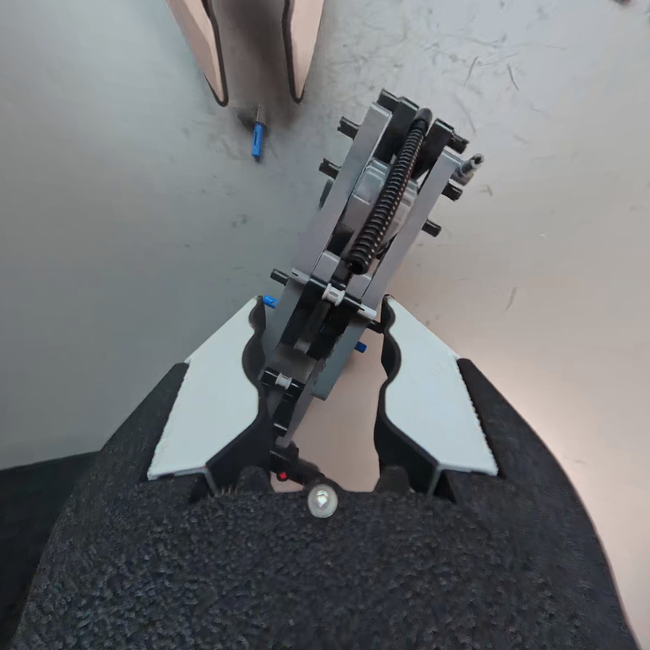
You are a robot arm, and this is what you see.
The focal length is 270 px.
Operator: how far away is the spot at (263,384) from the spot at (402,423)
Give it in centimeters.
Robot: ~8.3 centimeters.
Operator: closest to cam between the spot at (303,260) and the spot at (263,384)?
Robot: The spot at (303,260).
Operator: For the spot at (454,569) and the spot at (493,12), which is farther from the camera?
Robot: The spot at (493,12).
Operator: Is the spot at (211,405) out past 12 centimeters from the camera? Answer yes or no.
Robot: No.
